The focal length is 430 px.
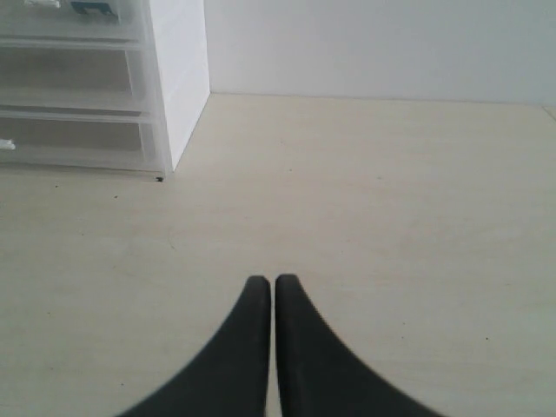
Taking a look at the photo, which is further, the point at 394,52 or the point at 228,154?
the point at 394,52

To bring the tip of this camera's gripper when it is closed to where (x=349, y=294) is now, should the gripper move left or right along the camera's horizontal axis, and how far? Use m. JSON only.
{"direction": "right", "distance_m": 0.059}

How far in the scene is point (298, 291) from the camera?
0.102 meters

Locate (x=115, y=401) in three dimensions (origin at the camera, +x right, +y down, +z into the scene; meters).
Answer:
(-0.101, 0.132, 0.271)

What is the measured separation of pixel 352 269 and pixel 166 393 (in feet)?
1.036

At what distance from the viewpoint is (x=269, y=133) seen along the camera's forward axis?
1.874 ft

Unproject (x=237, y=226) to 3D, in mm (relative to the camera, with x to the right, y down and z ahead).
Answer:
(-38, 34, 412)

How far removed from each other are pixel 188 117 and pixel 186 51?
0.079 metres

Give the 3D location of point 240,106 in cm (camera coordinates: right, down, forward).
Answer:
(-5.5, -12.7, 64.2)

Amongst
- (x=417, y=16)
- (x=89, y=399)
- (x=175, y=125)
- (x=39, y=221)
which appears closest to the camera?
(x=89, y=399)

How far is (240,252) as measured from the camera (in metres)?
0.382

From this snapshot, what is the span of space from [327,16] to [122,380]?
51.5 centimetres

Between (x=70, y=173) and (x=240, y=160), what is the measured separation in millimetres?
190

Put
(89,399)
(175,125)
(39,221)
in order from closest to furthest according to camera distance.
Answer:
(89,399) → (39,221) → (175,125)

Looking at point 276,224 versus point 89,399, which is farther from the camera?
point 276,224

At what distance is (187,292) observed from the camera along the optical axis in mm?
344

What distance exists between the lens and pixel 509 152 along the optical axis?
1.769 ft

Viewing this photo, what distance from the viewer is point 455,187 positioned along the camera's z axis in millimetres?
474

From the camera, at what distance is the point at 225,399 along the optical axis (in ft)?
0.205

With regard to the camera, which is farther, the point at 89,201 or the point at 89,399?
the point at 89,201

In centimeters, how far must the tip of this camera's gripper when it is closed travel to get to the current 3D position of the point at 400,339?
22.4

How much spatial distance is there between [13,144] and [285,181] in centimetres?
29.6

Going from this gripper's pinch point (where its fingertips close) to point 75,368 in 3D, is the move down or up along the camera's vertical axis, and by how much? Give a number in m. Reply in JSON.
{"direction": "down", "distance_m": 0.087}

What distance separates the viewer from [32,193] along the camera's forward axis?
17.74 inches

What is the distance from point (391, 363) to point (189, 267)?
177 millimetres

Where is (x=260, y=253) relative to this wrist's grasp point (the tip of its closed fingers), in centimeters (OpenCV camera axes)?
(-1.4, 2.3, 26.1)

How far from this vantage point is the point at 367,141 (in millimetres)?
557
